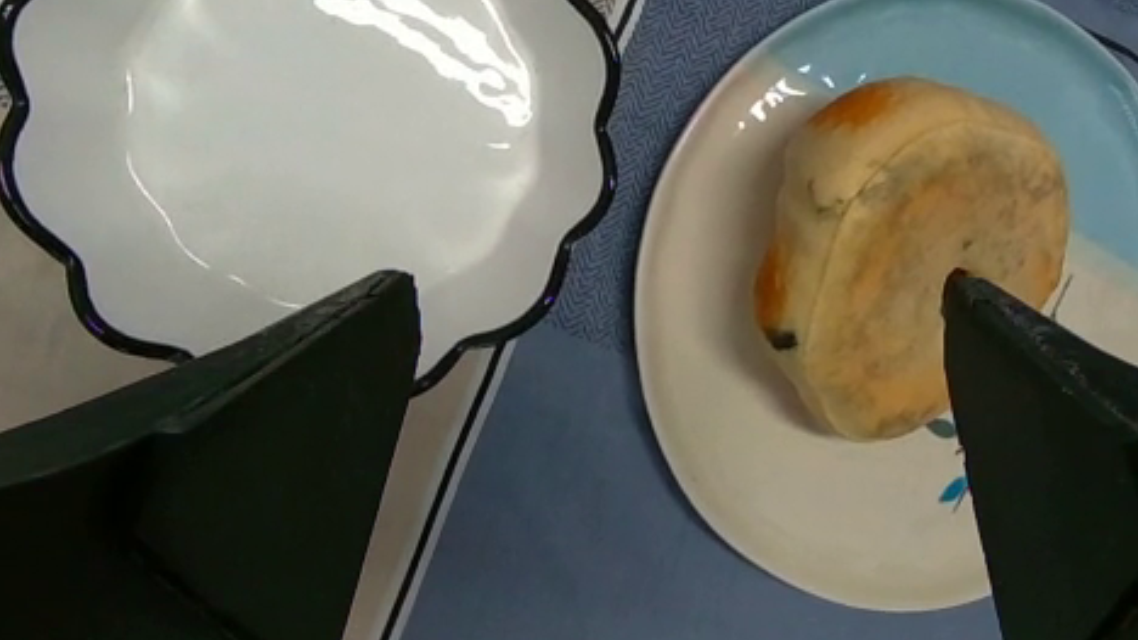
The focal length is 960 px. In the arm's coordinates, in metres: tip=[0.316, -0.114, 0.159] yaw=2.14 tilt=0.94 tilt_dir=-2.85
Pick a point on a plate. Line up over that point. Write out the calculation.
Plate: at (866, 526)
Spot straight below the gripper: (550, 255)
Error right in the image ~ 0.112 m
Error up in the image ~ -0.094 m
Image right, in the arm's axes = (cos(yaw), sin(yaw)) = (cos(2.14), sin(2.14)) = (-0.539, 0.842)
Image up, in the arm's axes = (-sin(yaw), cos(yaw)) = (-0.842, -0.539)
Move = error right * image right + error up * image up = 0.112 * (-0.539, 0.842) + (-0.094) * (-0.842, -0.539) = (0.019, 0.145) m
Goal = tip + move = (0.316, -0.114) + (0.019, 0.145) = (0.335, 0.031) m
Length of the move = sqrt(0.019**2 + 0.145**2) = 0.146 m
Lined up before moving (within 0.02 m)? 0.146 >= 0.02, so no
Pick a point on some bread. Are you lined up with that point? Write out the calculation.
Bread: at (915, 178)
Spot straight below the gripper: (550, 255)
Error right in the image ~ 0.091 m
Error up in the image ~ 0.020 m
Image right, in the arm's axes = (cos(yaw), sin(yaw)) = (cos(2.14), sin(2.14)) = (-0.539, 0.842)
Image up, in the arm's axes = (-sin(yaw), cos(yaw)) = (-0.842, -0.539)
Move = error right * image right + error up * image up = 0.091 * (-0.539, 0.842) + 0.020 * (-0.842, -0.539) = (-0.066, 0.066) m
Goal = tip + move = (0.316, -0.114) + (-0.066, 0.066) = (0.250, -0.048) m
Length of the move = sqrt((-0.066)**2 + 0.066**2) = 0.093 m
Lined up (within 0.02 m)? 0.093 >= 0.02, so no
